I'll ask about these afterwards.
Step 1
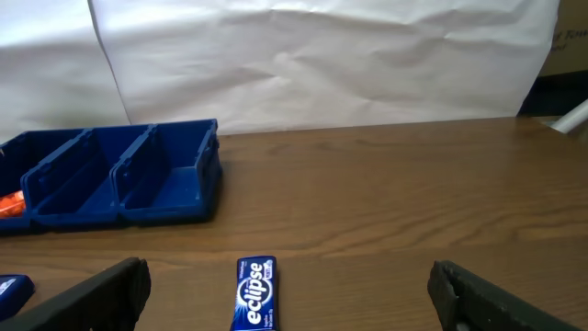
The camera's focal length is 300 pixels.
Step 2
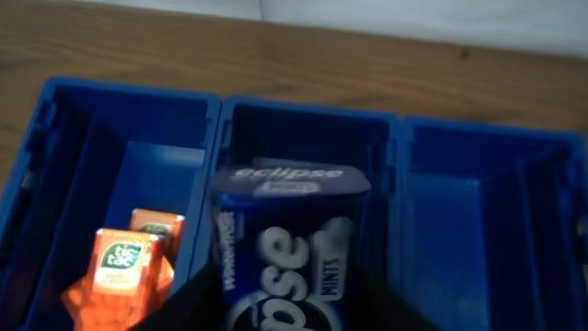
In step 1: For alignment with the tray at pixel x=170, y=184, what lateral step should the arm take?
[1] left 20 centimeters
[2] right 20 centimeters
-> [1] left 20 centimeters
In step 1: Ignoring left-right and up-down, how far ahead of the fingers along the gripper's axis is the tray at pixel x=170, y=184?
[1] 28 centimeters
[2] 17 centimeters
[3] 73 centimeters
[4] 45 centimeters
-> [1] 28 centimeters
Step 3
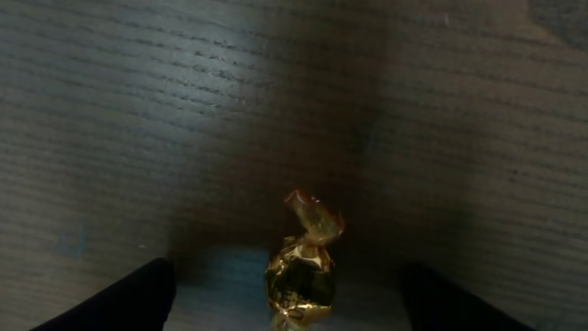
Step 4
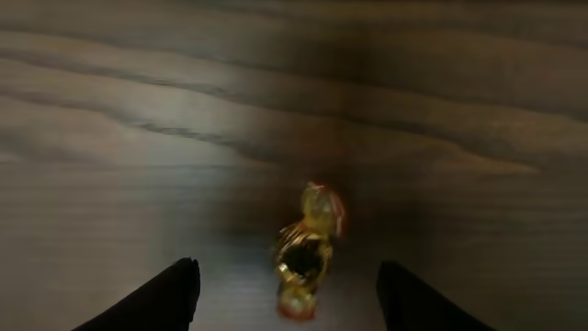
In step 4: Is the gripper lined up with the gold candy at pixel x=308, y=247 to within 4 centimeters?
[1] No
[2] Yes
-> [2] Yes
